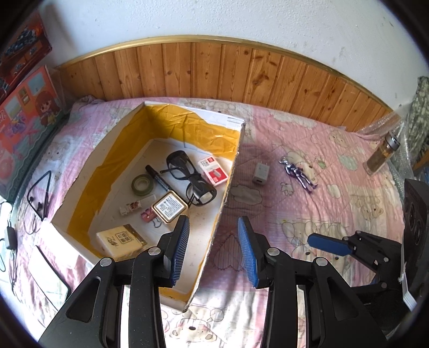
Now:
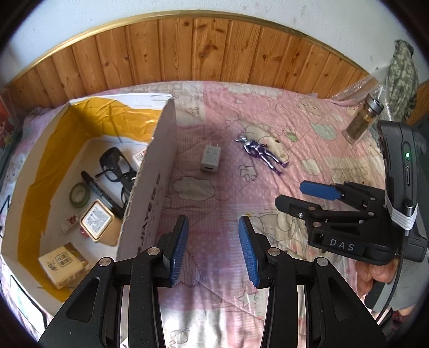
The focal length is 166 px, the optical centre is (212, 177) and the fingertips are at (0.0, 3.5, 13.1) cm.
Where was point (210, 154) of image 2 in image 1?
[261, 170]
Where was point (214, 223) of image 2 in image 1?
[260, 223]
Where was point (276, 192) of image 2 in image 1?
[306, 206]
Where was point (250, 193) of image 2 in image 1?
[287, 204]
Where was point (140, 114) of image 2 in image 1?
[212, 129]
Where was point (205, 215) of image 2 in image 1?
[253, 216]
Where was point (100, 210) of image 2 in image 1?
[173, 199]
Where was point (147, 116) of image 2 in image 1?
[217, 131]
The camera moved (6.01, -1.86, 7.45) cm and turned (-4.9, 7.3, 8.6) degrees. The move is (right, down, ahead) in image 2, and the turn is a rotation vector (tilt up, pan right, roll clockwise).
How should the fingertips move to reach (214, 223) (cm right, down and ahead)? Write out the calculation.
Match in image 1: (260, 223)
Lens distortion: too large to triangulate
Depth ≈ 24.2 cm
Right of the camera ≈ 0.4 cm
Down from the camera ≈ 6.9 cm
Offset = (right, down, depth) - fingertips = (0.4, 6.9, 24.2) - (0.0, 3.5, 13.1) = (0.4, 3.4, 11.1) cm
Would the fingertips close on that exact spot? no
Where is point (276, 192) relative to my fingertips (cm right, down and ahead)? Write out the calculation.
Match in image 1: (306, 206)
Lens distortion: too large to triangulate
Depth ≈ 27.8 cm
Right of the camera ≈ 11.3 cm
Down from the camera ≈ 2.6 cm
Offset = (right, down, depth) - fingertips = (11.3, 2.6, 27.8) - (0.0, 3.5, 13.1) = (11.3, -0.9, 14.7) cm
Would the fingertips close on that exact spot? no
